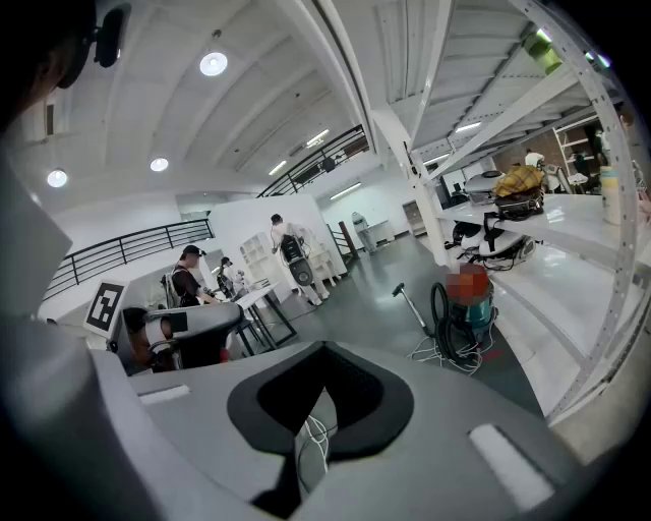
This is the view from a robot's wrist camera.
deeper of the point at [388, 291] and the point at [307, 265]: the point at [307, 265]
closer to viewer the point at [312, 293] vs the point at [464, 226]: the point at [464, 226]
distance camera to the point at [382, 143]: 2.9 meters
